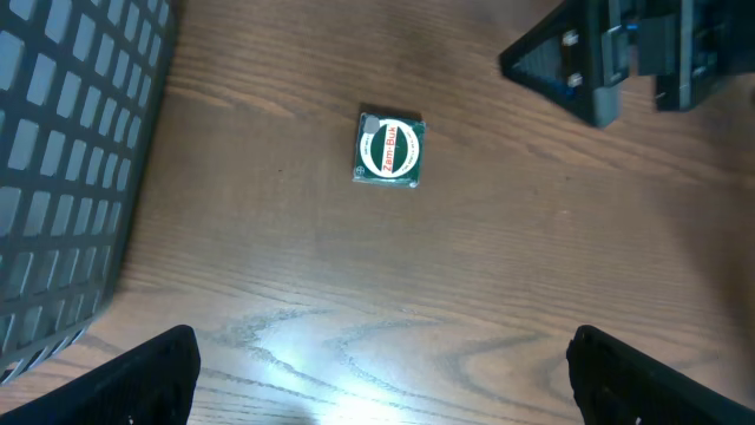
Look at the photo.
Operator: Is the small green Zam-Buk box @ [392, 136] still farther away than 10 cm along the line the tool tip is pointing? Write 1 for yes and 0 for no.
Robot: 1
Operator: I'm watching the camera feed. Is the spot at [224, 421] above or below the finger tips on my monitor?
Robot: In the image, the spot at [224, 421] is below the finger tips.
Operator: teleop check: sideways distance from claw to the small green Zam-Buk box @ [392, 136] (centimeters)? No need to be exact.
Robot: From here, 1 cm right.
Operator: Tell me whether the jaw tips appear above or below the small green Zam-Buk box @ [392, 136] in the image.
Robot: In the image, the jaw tips are below the small green Zam-Buk box @ [392, 136].
